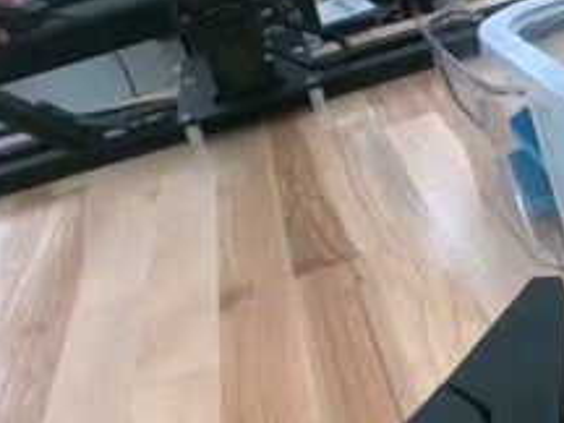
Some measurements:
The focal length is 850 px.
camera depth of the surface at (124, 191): 67.6 cm.
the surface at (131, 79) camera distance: 86.5 cm.
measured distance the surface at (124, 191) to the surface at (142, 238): 8.3 cm.
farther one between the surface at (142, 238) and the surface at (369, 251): The surface at (142, 238).
